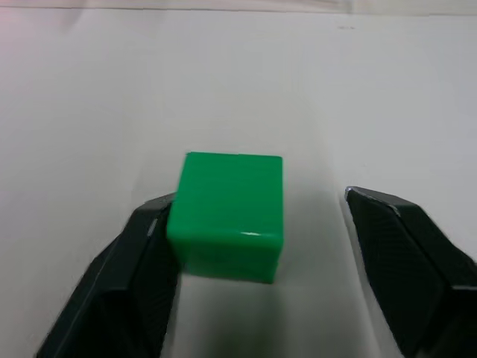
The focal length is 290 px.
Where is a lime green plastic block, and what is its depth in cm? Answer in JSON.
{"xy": [226, 221], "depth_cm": 7.1}
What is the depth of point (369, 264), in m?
0.087
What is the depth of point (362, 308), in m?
0.084
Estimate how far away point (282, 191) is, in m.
0.076
